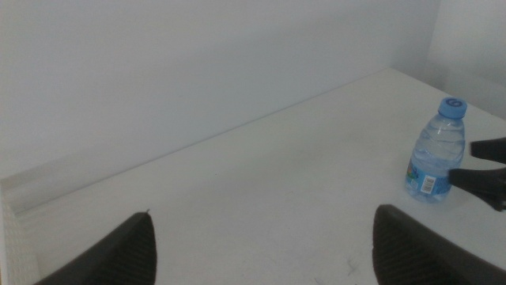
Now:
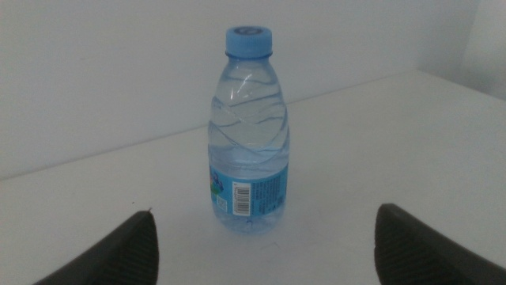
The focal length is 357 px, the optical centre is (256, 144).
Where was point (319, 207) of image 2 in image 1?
[315, 173]
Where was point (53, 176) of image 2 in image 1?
[166, 164]
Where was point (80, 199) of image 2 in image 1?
[186, 177]
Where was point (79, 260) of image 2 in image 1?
on the gripper
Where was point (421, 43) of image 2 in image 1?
[390, 48]
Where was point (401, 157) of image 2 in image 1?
[365, 139]
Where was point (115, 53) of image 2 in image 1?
[194, 93]
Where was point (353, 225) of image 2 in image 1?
[333, 181]
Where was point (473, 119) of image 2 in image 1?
[417, 108]
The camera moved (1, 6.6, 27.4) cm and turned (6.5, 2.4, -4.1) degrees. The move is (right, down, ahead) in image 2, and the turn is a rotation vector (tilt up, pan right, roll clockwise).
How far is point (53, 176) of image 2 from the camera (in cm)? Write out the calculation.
In image 1: (166, 164)
Lens distortion: small
With the camera's turn undone = (166, 164) rotated by (-6.5, -2.4, 4.1) degrees = (146, 198)
Disparity in x = 146 − 53 = 93 px
Pixels from centre = 146 − 256 = -110 px
Depth = (focal length × move right − pixels from centre × move ahead) ÷ disparity = (357 × 1 − (-110) × 27.4) ÷ 93 = (357 − (-3014)) ÷ 93 = 3371 ÷ 93 = 36.2 cm
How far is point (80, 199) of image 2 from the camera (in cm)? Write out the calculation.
In image 1: (186, 177)
Lens distortion: small
With the camera's turn undone = (186, 177) rotated by (-6.5, -2.4, 4.1) degrees = (165, 213)
Disparity in x = 165 − 80 = 85 px
Pixels from centre = 165 − 256 = -91 px
Depth = (focal length × move right − pixels from centre × move ahead) ÷ disparity = (357 × 1 − (-91) × 27.4) ÷ 85 = (357 − (-2493.4)) ÷ 85 = 2850.4 ÷ 85 = 33.5 cm
